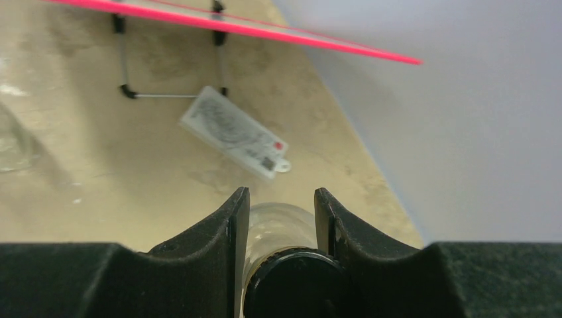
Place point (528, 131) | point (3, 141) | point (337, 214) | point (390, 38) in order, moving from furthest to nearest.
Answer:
point (390, 38) > point (528, 131) > point (3, 141) > point (337, 214)

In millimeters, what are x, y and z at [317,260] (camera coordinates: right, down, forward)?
(9, 27, 81)

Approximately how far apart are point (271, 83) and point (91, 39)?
28.3 cm

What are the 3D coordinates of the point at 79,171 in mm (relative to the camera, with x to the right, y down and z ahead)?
(-266, 10, 366)

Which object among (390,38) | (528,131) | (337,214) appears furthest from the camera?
(390,38)

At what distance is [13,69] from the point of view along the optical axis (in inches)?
13.93

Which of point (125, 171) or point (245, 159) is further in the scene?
point (245, 159)

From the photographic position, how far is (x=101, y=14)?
0.41 m

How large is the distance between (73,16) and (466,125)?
1.972ft

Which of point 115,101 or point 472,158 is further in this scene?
point 472,158

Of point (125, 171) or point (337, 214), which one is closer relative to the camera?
point (337, 214)

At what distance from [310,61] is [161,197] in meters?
0.39

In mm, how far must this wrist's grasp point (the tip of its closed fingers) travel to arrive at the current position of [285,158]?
370

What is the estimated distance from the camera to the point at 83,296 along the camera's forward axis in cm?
3.1

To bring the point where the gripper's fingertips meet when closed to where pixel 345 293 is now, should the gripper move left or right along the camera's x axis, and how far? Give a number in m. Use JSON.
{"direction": "right", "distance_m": 0.017}

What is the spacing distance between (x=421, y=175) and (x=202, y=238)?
22.17 inches

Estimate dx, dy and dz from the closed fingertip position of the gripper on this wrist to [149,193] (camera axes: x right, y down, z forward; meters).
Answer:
(-0.190, 0.026, 0.251)

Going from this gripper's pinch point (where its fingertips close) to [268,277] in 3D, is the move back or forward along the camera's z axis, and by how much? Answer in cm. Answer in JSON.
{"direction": "back", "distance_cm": 7.1}

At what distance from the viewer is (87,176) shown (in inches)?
14.53

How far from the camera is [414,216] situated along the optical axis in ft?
2.10

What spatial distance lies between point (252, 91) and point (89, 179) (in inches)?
11.21

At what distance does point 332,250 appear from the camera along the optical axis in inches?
3.83

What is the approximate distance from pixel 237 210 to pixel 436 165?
1.690 feet

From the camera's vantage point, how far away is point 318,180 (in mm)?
545

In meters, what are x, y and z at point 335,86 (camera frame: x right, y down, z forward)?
(0.101, -0.159, 0.591)

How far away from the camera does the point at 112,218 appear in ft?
1.23

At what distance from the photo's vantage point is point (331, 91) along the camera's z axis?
604 mm
